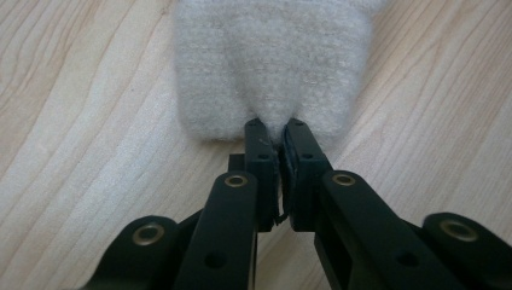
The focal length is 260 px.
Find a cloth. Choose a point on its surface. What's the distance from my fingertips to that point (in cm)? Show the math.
Where the fingertips would meet: pixel (267, 133), depth ≈ 10.8 cm
Cloth: pixel (271, 54), depth ≈ 10.1 cm
Ahead = object depth - fingertip depth = 10.1 - 10.8 = -0.7 cm
Right of the fingertips ≈ 0.1 cm
Down from the fingertips ≈ -3.0 cm
Distance = √(ahead² + right² + down²) = √((-0.7)² + 0.1² + (-3.0)²) = 3.1 cm
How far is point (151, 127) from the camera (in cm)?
11.2
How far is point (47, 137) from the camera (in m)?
0.11
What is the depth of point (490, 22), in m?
0.12
